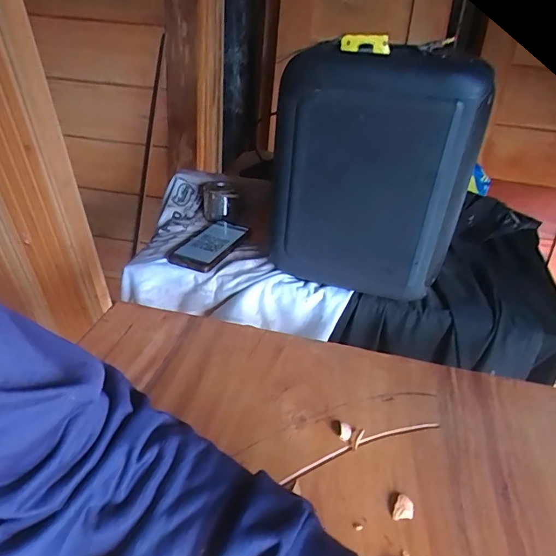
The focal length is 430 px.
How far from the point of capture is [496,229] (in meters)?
0.79

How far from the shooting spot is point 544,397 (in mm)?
477

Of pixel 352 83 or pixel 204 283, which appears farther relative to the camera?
pixel 204 283

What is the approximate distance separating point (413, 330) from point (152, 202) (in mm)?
1392

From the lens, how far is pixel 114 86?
1.59m

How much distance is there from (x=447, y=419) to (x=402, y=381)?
60 millimetres

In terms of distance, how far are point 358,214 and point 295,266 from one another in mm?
133

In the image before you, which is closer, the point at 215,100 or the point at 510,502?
the point at 510,502

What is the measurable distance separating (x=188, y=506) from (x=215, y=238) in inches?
21.81

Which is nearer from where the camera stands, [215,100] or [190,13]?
[190,13]

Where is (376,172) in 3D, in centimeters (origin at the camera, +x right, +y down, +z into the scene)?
(12.0, -12.9, 52.7)

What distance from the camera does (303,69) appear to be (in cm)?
52.0

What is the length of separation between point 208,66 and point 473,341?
1331 mm

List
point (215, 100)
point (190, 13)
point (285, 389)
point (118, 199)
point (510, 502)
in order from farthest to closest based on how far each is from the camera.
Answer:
point (118, 199)
point (215, 100)
point (190, 13)
point (285, 389)
point (510, 502)

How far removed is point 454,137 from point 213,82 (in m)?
1.29

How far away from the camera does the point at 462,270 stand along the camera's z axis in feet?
2.36

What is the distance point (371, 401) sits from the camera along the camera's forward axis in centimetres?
45.6

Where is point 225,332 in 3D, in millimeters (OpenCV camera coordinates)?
(-65, 68, 537)

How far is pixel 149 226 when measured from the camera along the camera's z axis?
1825 mm

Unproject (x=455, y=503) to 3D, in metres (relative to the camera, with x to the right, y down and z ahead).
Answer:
(0.150, 0.191, 0.365)

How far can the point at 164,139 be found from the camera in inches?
65.62

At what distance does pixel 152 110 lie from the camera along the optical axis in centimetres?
160.8

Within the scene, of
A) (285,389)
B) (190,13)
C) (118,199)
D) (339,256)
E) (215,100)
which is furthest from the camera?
(118,199)
